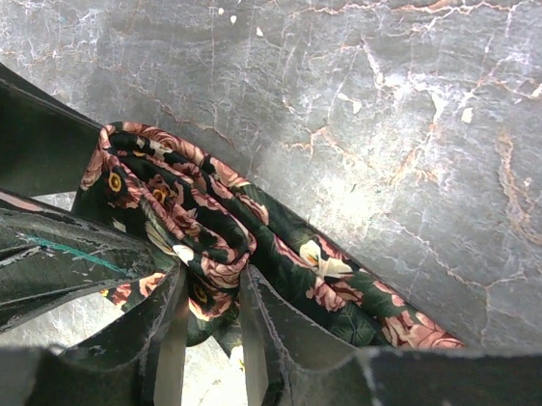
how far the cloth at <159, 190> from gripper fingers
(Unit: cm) 3.6
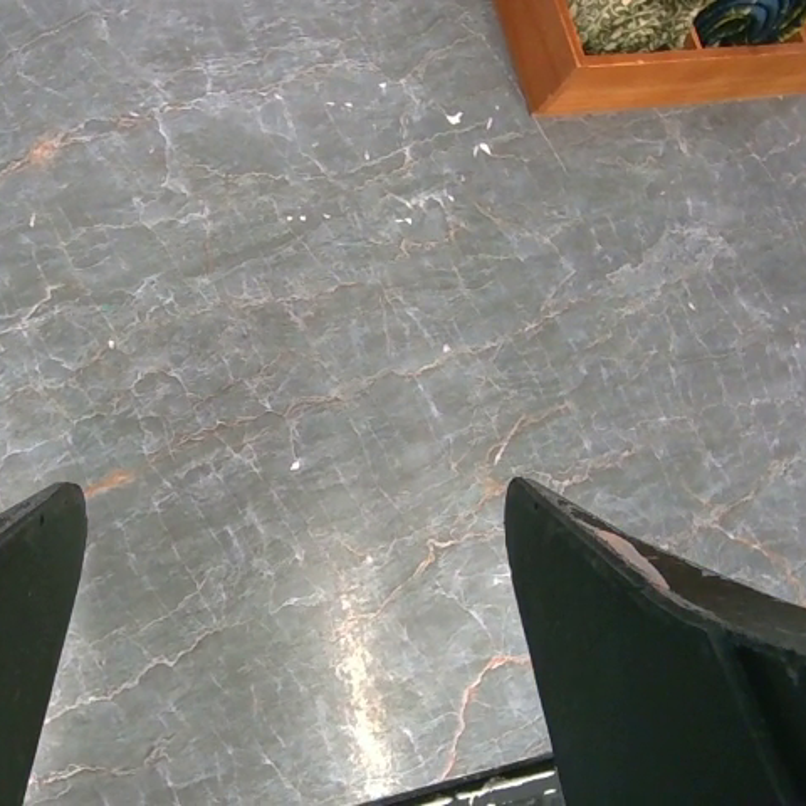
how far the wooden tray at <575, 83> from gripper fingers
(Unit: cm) 36.3
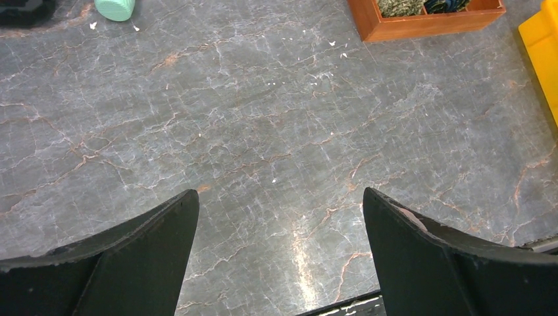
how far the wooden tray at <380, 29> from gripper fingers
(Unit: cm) 36.7
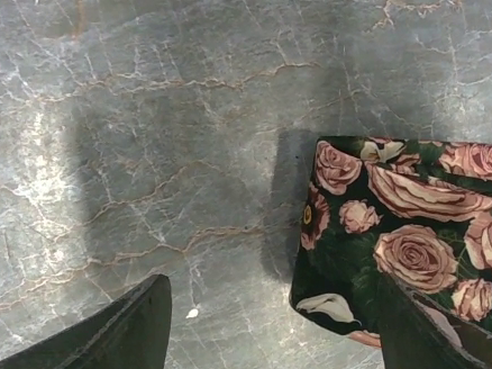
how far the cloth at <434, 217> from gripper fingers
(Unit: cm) 5.3
